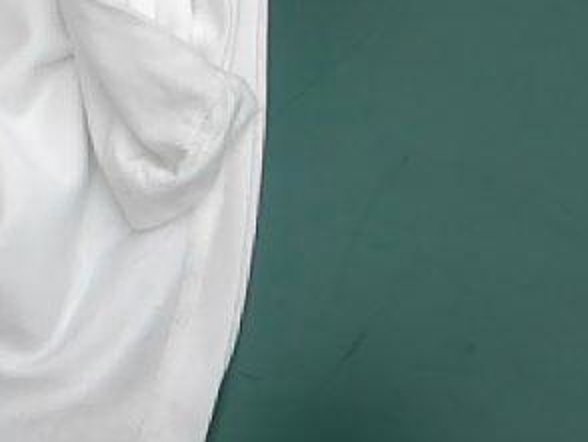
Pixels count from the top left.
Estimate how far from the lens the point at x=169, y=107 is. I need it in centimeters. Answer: 33.5 centimeters or so.
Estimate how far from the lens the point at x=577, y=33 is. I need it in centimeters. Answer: 34.5 centimeters or so.
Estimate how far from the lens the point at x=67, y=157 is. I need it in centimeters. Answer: 34.2 centimeters or so.
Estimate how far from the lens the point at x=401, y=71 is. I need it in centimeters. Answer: 34.5 centimeters or so.
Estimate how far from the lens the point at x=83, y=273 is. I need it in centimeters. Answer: 33.4 centimeters or so.
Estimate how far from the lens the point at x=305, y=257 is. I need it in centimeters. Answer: 33.3 centimeters or so.
